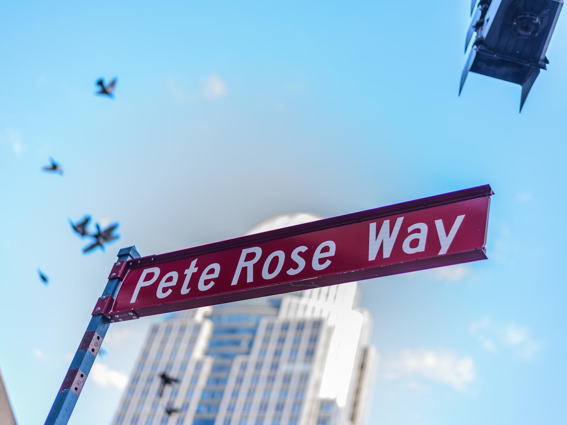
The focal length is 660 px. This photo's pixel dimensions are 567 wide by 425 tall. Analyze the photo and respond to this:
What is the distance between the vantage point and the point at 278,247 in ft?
18.4

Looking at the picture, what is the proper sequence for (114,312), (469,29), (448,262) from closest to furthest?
(448,262)
(114,312)
(469,29)

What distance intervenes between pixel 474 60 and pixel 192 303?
346cm

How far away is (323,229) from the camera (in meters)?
5.51

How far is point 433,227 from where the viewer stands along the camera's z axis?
16.3 ft

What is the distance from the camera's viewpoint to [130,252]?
20.5 ft

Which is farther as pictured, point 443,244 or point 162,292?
point 162,292

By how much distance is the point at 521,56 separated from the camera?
19.8ft

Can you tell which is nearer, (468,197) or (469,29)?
(468,197)

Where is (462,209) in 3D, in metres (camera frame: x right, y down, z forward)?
(1.34, -0.02, 4.96)

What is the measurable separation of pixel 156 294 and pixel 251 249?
2.96 ft

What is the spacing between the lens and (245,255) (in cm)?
570

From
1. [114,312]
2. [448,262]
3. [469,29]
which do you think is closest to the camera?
[448,262]

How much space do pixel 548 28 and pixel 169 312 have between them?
4102mm

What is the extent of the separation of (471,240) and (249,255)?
1.90 metres

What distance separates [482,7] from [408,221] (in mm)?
2625

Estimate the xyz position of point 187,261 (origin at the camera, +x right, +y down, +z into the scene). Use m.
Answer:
(-0.86, 0.44, 5.94)

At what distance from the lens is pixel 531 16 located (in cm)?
566

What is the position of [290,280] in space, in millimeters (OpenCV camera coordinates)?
(54, 537, 5247)

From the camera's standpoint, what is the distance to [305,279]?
516 cm

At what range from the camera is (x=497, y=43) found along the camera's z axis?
6038 millimetres

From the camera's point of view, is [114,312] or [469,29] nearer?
[114,312]

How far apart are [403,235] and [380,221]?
0.95 ft
